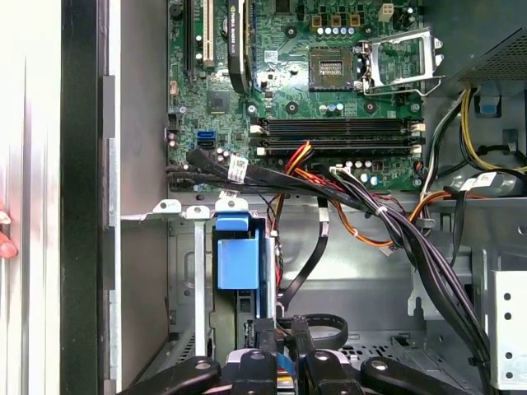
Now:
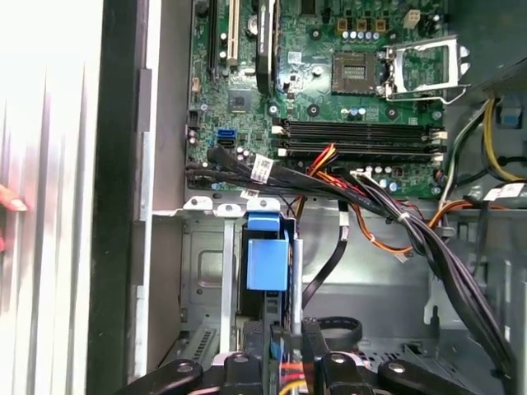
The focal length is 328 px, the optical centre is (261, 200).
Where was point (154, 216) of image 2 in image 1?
[124, 221]
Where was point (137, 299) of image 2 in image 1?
[110, 304]
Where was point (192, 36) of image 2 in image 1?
[168, 39]
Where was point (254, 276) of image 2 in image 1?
[224, 275]
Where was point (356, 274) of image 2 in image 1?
[343, 269]
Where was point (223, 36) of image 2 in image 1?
[199, 38]
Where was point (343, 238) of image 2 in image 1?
[324, 233]
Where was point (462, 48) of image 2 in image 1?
[435, 39]
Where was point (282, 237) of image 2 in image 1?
[253, 236]
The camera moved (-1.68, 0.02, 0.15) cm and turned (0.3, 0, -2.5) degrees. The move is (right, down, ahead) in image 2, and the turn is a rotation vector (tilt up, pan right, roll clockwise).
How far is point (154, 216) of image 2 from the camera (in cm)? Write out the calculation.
Same point in image 1: (124, 221)
Lens distortion: small
With the camera's turn undone = (124, 221) rotated by (-0.3, 0, 2.5) degrees = (123, 217)
Shift in x = 123 - 154 = -31 px
Pixels from centre = 123 - 261 = -138 px
Depth = (focal length · move right - pixels from centre · move ahead) / shift = (328 · (-1.68) - (-138) · 0.15) / (-31) = (-551.04 - (-20.7)) / (-31) = -530.34 / (-31) = 17.1 cm
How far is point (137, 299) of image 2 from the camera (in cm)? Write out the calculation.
Same point in image 1: (110, 304)
Lens distortion: small
With the camera's turn undone = (110, 304) rotated by (-0.3, 0, 2.5) degrees = (105, 299)
Shift in x = 105 - 137 = -32 px
Pixels from centre = 105 - 261 = -156 px
Depth = (focal length · move right - pixels from centre · move ahead) / shift = (328 · (-1.68) - (-156) · 0.15) / (-32) = (-551.04 - (-23.4)) / (-32) = -527.64 / (-32) = 16.5 cm
